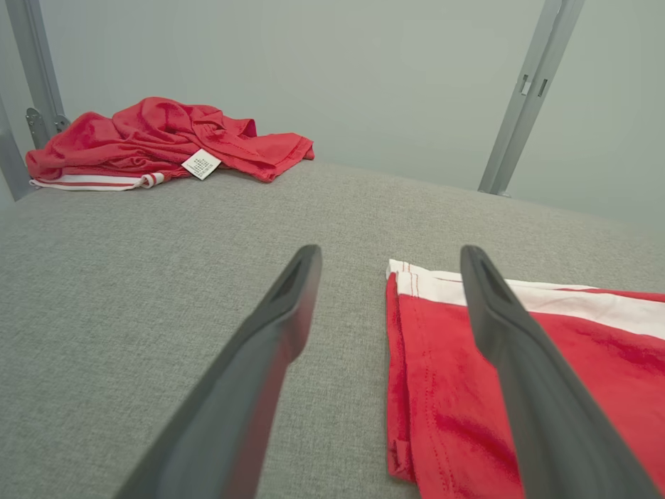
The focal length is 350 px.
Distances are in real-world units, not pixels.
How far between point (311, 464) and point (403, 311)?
106 millimetres

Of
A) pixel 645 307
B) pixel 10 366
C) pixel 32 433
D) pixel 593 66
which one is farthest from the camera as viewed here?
pixel 593 66

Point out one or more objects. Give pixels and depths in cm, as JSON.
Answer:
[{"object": "stitched hem", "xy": [396, 327], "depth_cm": 23.5}]

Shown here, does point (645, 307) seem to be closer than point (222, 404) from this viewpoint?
No

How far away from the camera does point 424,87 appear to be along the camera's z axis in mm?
681

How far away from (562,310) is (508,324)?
0.221 m

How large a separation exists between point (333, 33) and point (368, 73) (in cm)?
9.7

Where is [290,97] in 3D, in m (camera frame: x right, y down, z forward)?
(-0.088, -0.322, 0.740)

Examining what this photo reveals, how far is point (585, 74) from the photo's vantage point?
618 mm

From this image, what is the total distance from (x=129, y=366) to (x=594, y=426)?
22.9cm

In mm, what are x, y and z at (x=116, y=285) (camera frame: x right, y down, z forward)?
(-147, 25, 258)

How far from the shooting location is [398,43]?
2.116 ft

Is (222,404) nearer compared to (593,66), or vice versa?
(222,404)

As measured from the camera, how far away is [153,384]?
0.206 m

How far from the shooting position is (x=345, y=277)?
279 millimetres

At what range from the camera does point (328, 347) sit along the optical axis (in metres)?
0.229

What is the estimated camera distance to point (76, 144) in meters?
0.378

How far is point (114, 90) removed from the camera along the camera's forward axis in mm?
788
